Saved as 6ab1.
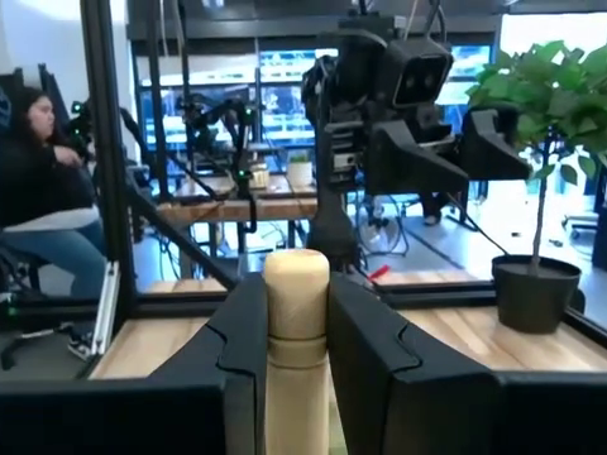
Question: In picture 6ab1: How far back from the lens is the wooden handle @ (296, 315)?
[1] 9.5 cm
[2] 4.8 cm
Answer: [1]

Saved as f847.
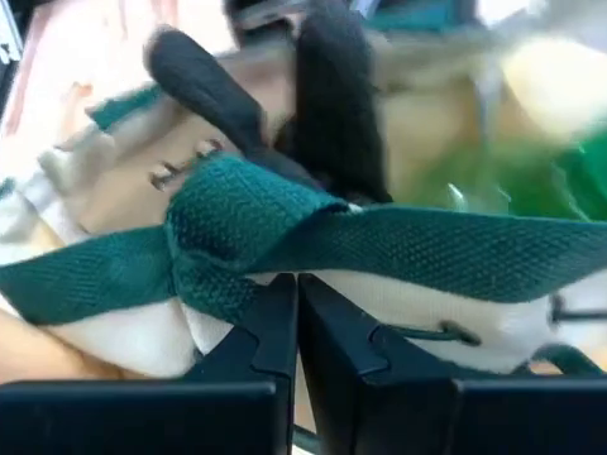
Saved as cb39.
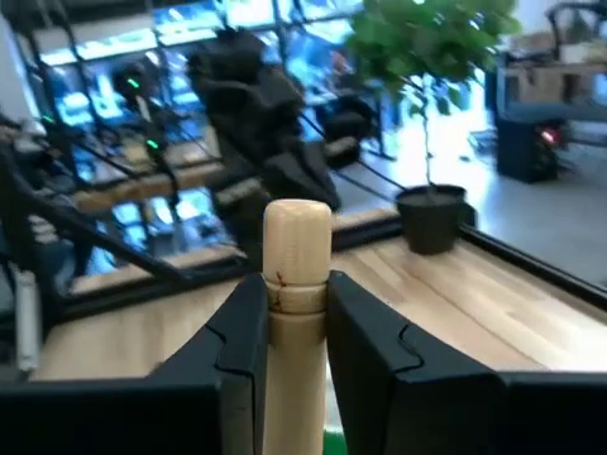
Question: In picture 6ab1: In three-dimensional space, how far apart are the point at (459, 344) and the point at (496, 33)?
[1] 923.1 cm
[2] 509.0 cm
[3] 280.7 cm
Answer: [2]

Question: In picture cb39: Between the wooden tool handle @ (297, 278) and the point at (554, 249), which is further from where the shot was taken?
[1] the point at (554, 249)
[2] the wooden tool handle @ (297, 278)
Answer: [1]

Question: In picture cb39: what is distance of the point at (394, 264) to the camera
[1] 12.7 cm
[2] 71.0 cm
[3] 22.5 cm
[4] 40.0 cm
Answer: [2]

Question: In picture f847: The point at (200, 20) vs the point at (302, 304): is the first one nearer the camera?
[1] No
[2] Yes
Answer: [1]

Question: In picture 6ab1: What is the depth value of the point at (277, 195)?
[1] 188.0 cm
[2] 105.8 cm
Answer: [1]

